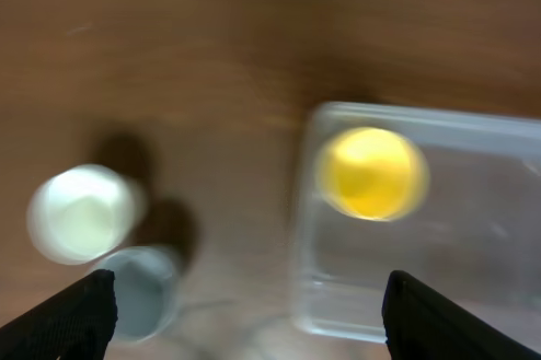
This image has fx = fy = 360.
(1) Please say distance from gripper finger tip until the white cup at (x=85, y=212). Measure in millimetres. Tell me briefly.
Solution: It's 285 millimetres.
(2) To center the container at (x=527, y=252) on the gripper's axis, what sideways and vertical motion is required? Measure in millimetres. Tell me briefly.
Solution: Go 299 millimetres right and 173 millimetres down.
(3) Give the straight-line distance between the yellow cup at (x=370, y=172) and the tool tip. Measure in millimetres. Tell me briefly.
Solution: 231 millimetres away.
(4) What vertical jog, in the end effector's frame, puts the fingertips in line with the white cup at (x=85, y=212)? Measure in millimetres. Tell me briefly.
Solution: The gripper should go 115 millimetres down.
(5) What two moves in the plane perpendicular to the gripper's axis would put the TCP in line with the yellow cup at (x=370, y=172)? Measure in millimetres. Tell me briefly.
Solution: It's 105 millimetres right and 63 millimetres down.
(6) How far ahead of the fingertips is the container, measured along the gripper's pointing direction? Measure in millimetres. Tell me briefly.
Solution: That'd be 226 millimetres.
